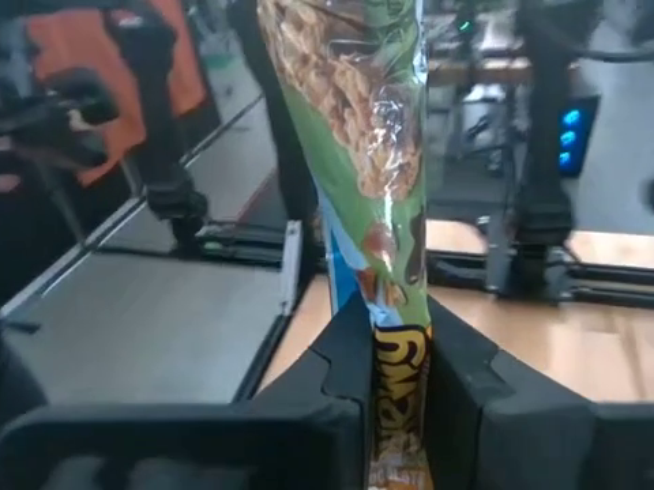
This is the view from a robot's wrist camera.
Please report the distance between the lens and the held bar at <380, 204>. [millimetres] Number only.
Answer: 75
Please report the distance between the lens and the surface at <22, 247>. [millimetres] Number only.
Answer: 2251
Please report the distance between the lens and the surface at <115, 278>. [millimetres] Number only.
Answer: 2194
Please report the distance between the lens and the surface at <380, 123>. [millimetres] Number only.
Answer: 73
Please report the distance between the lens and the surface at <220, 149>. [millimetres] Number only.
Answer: 3786
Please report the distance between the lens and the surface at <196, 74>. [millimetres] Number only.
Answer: 3723
